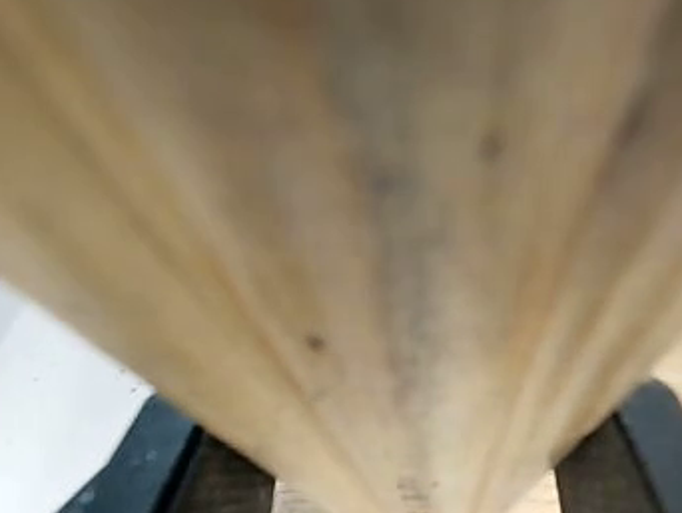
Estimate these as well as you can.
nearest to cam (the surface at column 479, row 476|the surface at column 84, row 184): the surface at column 84, row 184
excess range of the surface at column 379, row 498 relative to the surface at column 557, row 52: 4.4 cm
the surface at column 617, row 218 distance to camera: 4.4 cm
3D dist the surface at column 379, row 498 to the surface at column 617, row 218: 5.3 cm
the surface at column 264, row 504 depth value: 8.4 cm
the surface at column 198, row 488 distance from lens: 6.6 cm
